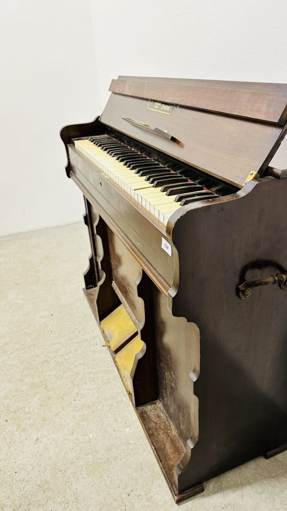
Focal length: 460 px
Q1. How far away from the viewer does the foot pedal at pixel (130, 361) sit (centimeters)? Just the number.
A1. 184

